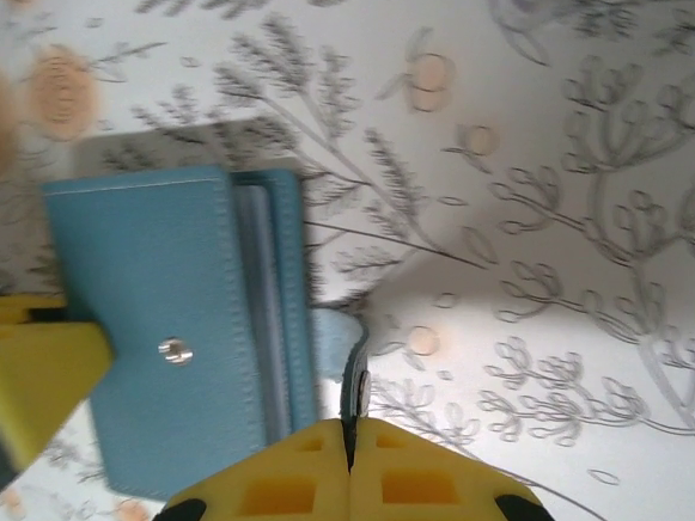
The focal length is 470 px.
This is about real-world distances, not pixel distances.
[INFO] point column 398, row 164 / point column 202, row 8 distance: 0.070 m
[INFO] measured distance point column 445, row 20 to point column 392, row 112: 0.024 m
[INFO] range to point column 599, row 167: 0.106 m
[INFO] point column 445, row 20 depth estimate: 0.110 m
[INFO] distance from camera to point column 392, row 112: 0.119 m
[INFO] point column 314, row 66 camera range: 0.122 m
